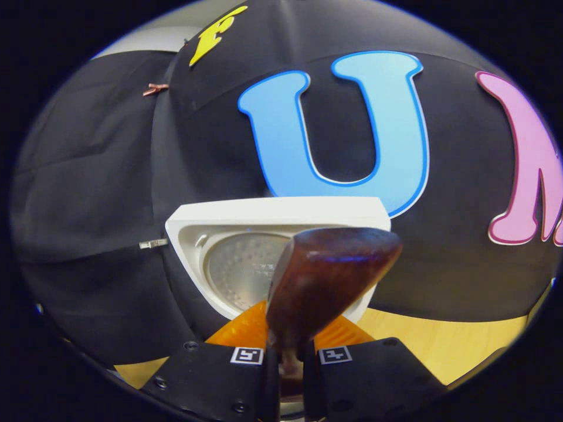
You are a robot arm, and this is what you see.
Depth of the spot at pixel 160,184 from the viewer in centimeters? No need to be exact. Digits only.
59
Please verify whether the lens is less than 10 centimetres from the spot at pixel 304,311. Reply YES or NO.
YES
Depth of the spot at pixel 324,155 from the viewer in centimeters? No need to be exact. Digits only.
28
